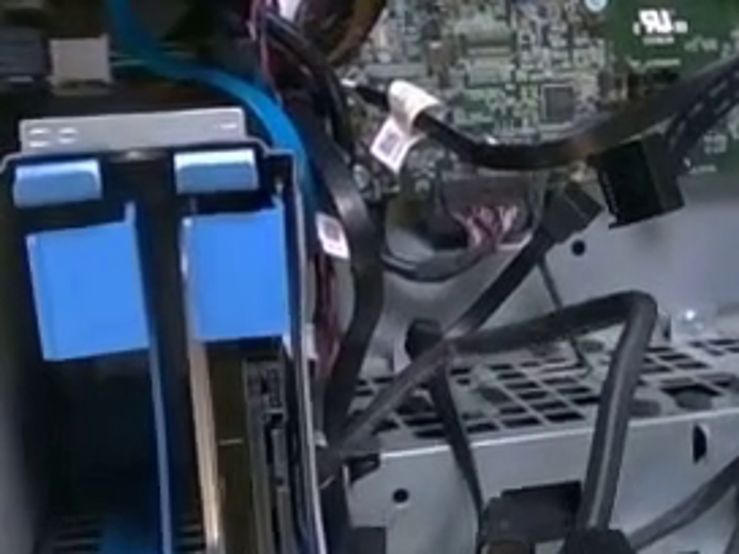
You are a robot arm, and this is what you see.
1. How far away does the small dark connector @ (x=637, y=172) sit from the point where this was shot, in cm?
around 18.3cm
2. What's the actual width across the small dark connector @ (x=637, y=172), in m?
around 0.014m
